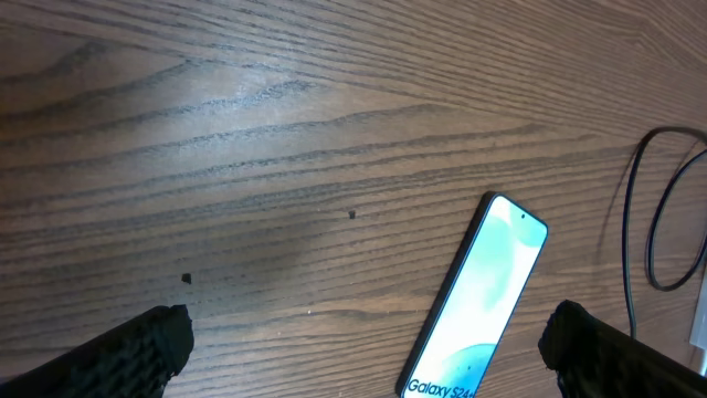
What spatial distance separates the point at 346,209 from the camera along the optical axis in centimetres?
20.0

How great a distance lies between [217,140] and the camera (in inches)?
6.37

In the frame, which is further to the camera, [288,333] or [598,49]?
[598,49]

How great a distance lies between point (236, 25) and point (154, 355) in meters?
0.134

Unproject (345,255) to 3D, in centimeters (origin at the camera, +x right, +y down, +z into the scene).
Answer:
(-0.5, 3.2, 20.5)

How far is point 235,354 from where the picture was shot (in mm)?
185

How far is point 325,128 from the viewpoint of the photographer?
0.186 m

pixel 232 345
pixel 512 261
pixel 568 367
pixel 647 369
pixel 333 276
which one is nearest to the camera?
pixel 647 369

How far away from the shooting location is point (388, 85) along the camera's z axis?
0.198 m

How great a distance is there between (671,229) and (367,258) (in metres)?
0.405

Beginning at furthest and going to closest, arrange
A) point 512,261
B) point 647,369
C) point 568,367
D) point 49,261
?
point 512,261 > point 49,261 > point 568,367 > point 647,369

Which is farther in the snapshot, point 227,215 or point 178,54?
point 227,215

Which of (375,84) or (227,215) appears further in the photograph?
(375,84)

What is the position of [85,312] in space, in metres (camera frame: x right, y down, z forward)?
(-0.113, 0.047, 0.150)

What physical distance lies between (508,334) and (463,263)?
0.102 m

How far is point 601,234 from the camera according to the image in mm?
336

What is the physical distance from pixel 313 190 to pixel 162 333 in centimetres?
11.1

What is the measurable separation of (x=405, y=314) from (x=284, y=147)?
0.136 metres

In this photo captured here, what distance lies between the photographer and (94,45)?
0.135 meters

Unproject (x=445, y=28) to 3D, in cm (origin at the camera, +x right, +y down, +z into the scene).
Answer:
(5.4, -10.1, 20.9)

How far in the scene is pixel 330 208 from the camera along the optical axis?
0.642 feet

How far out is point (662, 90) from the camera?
341mm

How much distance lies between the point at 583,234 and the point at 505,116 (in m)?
0.156
